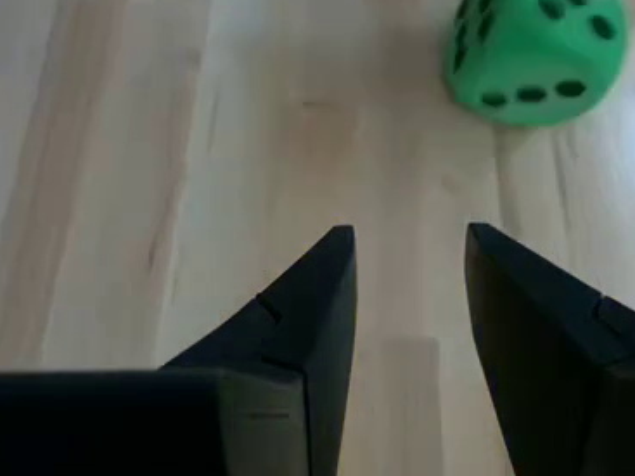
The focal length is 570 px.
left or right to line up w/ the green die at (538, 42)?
For the green die at (538, 42), it's right.

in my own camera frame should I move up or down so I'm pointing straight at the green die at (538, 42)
Shift up.

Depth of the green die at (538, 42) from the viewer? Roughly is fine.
About 0.29 meters.

